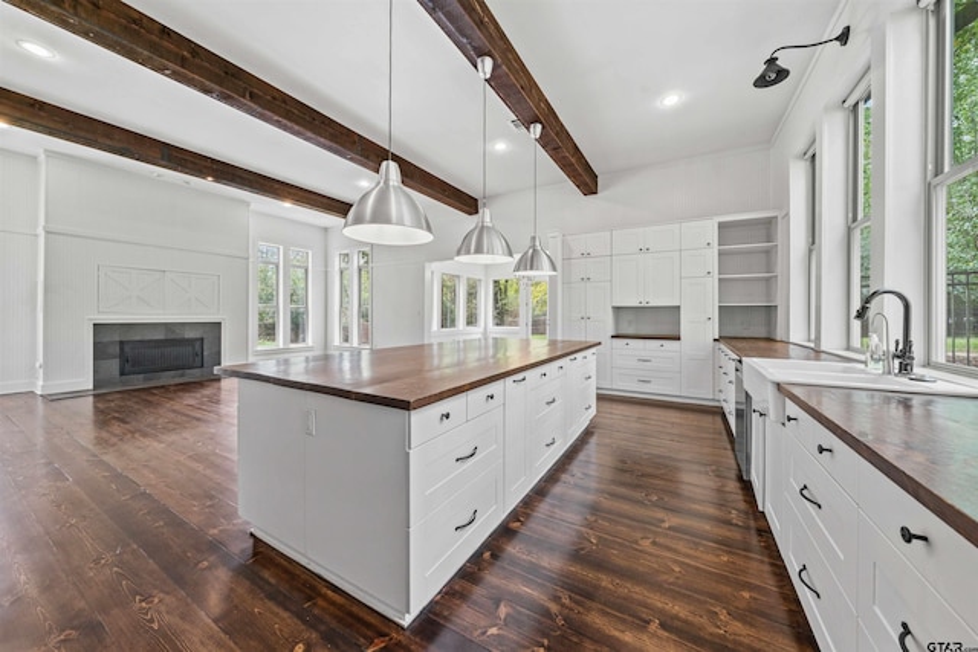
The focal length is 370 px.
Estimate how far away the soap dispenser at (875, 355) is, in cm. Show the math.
Edges: (877, 334), (875, 371)
Real size ≈ 19.7 cm
Apparent size = √((877 − 875)² + (371 − 334)²) = 37 px
Depth = focal length × real size / apparent size = 370 × 19.7 / 37 = 197.0 cm
